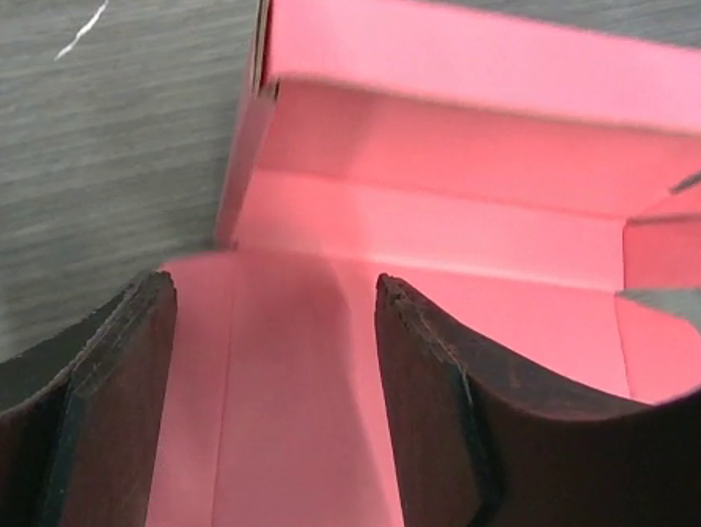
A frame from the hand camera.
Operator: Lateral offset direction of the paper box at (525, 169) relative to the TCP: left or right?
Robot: Right.
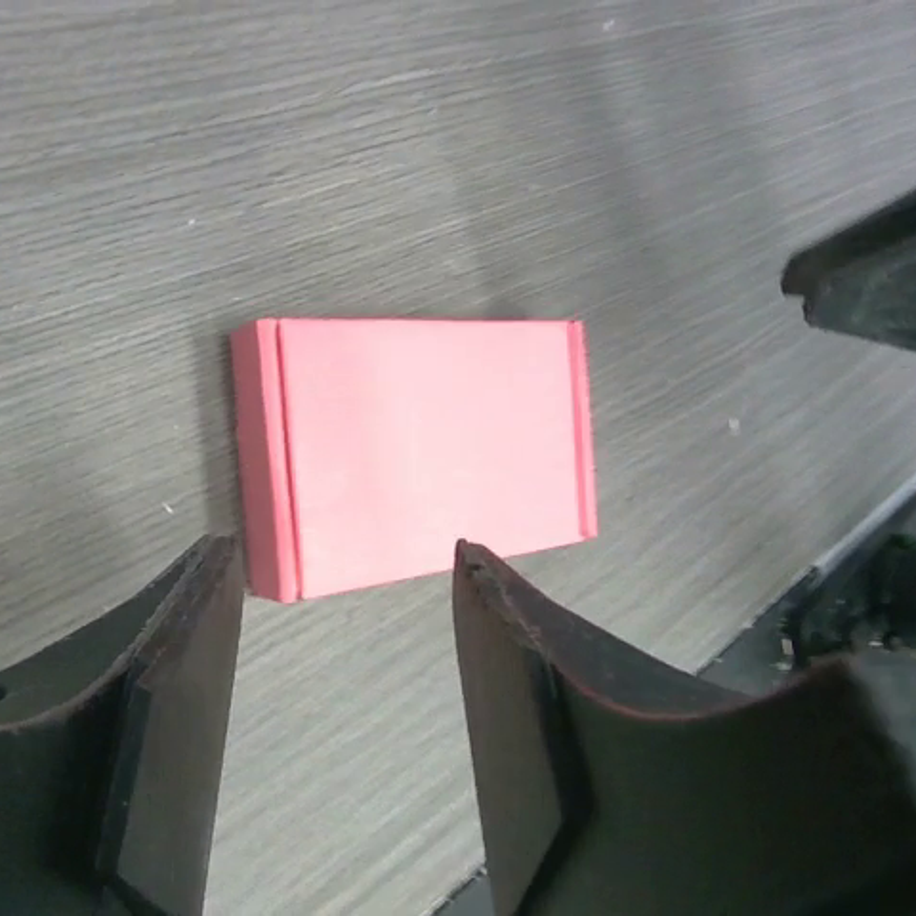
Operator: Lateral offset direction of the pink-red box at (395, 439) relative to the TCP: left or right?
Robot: Right.
